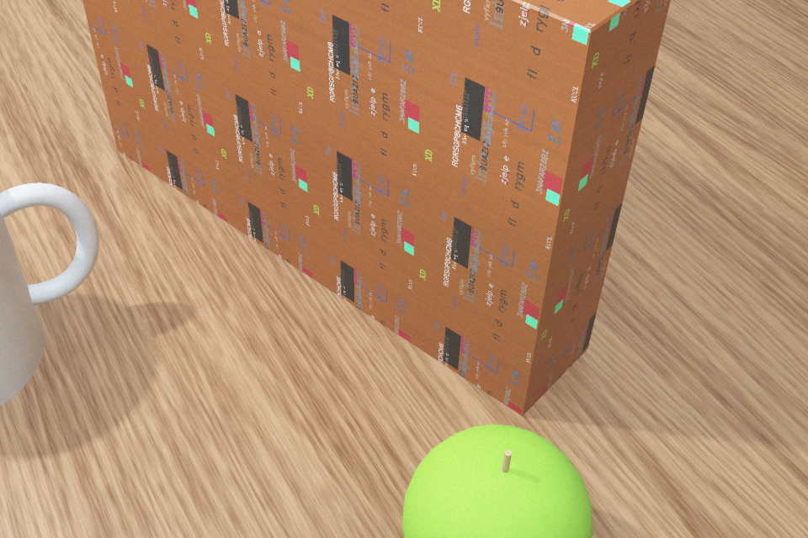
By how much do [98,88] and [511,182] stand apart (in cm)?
36.0

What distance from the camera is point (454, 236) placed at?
39.1 cm

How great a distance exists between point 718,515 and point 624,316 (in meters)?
0.115

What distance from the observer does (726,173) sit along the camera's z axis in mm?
560

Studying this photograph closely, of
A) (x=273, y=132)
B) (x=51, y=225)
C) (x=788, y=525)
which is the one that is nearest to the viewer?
(x=788, y=525)

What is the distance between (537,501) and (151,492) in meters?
0.168

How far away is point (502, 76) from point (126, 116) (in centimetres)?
27.9

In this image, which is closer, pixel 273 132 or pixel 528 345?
pixel 528 345

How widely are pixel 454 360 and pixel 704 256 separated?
0.527 ft

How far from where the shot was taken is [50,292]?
442mm

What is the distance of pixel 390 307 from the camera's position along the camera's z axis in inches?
17.81

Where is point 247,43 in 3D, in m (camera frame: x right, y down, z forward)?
(-0.069, -0.099, 0.416)

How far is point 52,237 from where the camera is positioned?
50.7 cm

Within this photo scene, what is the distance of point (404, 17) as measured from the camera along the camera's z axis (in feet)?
1.126

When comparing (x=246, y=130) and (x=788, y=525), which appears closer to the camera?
(x=788, y=525)

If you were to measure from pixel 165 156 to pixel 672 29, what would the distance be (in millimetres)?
378

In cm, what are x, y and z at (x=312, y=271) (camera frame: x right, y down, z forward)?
(-4.7, 0.1, 48.3)

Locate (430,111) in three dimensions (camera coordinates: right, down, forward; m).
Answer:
(0.010, -0.060, 0.360)

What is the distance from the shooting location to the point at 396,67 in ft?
1.182

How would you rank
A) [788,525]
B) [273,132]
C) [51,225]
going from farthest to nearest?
[51,225] → [273,132] → [788,525]

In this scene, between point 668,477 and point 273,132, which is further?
point 273,132

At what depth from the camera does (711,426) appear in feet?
1.397

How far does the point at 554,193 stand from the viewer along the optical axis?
34.0cm
